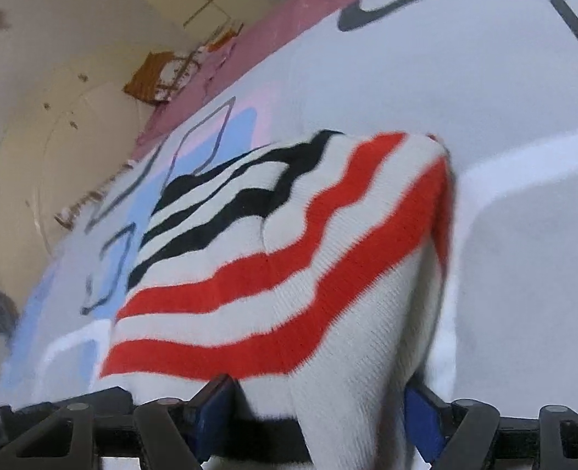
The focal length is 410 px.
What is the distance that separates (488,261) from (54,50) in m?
2.144

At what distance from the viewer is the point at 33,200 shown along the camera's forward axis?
1343mm

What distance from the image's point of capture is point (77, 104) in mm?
1620

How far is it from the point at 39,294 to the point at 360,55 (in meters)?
0.826

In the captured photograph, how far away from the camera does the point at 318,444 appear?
10.7cm

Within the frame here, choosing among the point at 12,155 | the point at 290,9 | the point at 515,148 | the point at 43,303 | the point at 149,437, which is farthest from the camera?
the point at 290,9

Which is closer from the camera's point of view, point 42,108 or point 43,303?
point 43,303

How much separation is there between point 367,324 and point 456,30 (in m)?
0.239

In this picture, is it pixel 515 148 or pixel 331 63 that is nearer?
pixel 515 148

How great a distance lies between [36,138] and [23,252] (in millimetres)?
490

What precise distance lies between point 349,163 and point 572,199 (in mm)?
100

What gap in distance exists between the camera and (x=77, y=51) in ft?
5.684

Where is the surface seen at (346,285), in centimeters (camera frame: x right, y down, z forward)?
(1.9, 1.7, 13.4)

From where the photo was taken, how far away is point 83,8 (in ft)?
5.944

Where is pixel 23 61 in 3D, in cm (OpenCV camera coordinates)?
(-123.7, -84.2, 149.5)

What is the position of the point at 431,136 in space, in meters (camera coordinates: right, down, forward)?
(0.077, -0.056, 0.212)

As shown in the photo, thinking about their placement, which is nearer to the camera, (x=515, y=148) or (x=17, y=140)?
(x=515, y=148)

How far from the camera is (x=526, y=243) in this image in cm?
14.5

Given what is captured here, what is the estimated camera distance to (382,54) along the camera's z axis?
11.84 inches

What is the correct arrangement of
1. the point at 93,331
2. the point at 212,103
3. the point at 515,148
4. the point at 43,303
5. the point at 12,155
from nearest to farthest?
1. the point at 515,148
2. the point at 93,331
3. the point at 212,103
4. the point at 43,303
5. the point at 12,155

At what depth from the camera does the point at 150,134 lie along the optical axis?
1748mm

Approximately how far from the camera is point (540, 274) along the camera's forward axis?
13.4 centimetres

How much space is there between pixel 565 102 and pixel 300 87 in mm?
251
